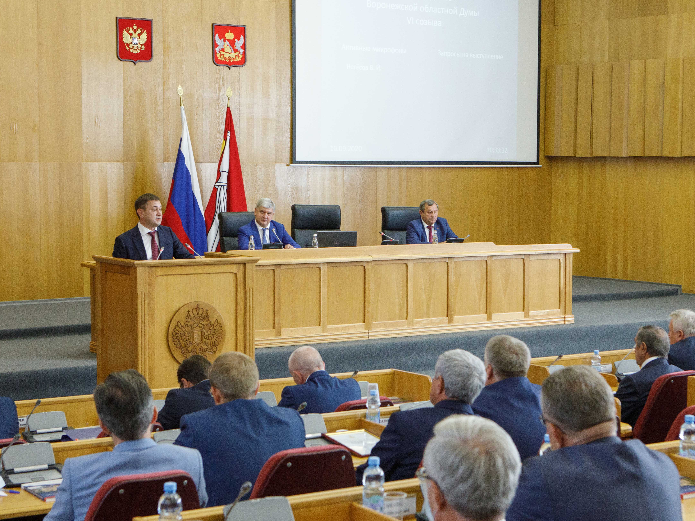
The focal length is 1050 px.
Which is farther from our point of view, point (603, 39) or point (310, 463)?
point (603, 39)

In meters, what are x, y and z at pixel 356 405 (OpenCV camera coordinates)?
(0.04, 0.66, 4.74)

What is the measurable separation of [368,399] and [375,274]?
145 inches

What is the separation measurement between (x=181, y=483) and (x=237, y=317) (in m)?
3.45

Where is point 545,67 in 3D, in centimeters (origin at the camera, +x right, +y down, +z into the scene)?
(231, -225, 1214)

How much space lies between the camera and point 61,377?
22.3 feet

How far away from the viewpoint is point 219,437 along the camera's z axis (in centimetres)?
341

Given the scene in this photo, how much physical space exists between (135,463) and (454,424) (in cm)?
128

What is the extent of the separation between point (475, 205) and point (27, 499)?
29.4ft

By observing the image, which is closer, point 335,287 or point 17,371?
point 17,371

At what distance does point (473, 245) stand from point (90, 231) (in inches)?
145

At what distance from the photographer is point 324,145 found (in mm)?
10848

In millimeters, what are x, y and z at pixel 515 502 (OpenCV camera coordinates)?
(391, 564, 2411)

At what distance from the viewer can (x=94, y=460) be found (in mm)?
2996

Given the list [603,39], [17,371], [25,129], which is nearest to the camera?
[17,371]

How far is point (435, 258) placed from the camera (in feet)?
27.2

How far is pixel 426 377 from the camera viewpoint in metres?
5.50

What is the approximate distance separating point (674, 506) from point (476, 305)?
6171mm

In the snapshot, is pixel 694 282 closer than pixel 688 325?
No

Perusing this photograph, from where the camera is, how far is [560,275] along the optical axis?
8852 mm

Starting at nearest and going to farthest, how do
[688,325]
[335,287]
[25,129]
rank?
1. [688,325]
2. [335,287]
3. [25,129]

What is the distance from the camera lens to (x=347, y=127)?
10926 mm

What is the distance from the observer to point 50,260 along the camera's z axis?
9.68 metres
